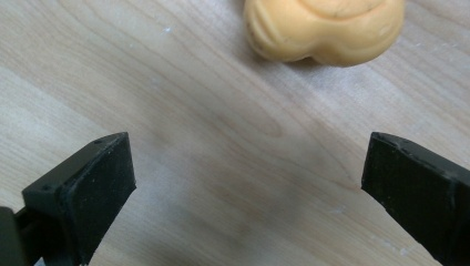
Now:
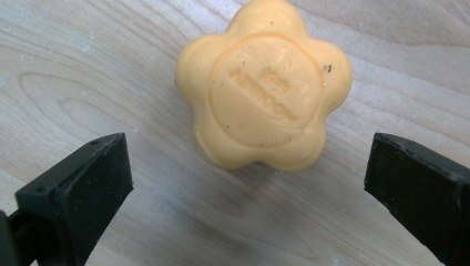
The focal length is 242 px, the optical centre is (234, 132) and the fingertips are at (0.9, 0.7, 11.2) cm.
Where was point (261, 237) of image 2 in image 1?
[300, 163]
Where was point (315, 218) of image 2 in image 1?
[359, 143]
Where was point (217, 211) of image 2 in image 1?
[255, 129]
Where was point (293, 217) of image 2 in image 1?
[336, 141]
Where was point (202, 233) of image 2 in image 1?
[235, 155]
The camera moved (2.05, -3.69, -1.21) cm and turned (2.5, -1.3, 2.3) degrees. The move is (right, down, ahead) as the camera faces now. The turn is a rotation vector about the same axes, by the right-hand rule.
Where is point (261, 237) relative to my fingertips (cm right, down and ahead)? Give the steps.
Same point in image 1: (300, 163)
Lens distortion: small
Without the rotation = (300, 163) rotated by (-2.5, 1.3, -2.3) degrees = (308, 171)
Parallax in y = 171 - 237 = -66 px
Pixels from centre = 171 - 132 = 39 px
Depth = (focal length * move down - pixels from centre * move ahead) / parallax = (242 * (-3.69) - 39 * (-1.21)) / (-66) = (-892.98 - (-47.19)) / (-66) = -845.79 / (-66) = 12.8 cm
Right of the camera = (x - centre x) * depth / focal length = (261 - 234) * 12.8 / 242 = 1.4 cm
Down from the camera = (y - centre y) * depth / focal length = (237 - 132) * 12.8 / 242 = 5.6 cm
Offset = (right, down, depth) - fingertips = (1.4, 5.6, 12.8) - (0.9, 0.7, 11.2) = (0.5, 4.9, 1.6) cm
Between the fingers? no
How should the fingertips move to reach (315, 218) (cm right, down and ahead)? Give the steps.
Same point in image 1: (359, 143)
Lens distortion: small
Without the rotation = (359, 143) rotated by (-2.5, 1.3, -2.3) degrees = (367, 149)
Parallax in y = 149 - 218 = -69 px
Pixels from centre = 149 - 132 = 17 px
Depth = (focal length * move down - pixels from centre * move ahead) / parallax = (242 * (-3.69) - 17 * (-1.21)) / (-69) = (-892.98 - (-20.57)) / (-69) = -872.41 / (-69) = 12.6 cm
Right of the camera = (x - centre x) * depth / focal length = (315 - 234) * 12.6 / 242 = 4.2 cm
Down from the camera = (y - centre y) * depth / focal length = (218 - 132) * 12.6 / 242 = 4.5 cm
Offset = (right, down, depth) - fingertips = (4.2, 4.5, 12.6) - (0.9, 0.7, 11.2) = (3.3, 3.8, 1.4) cm
Between the fingers? no
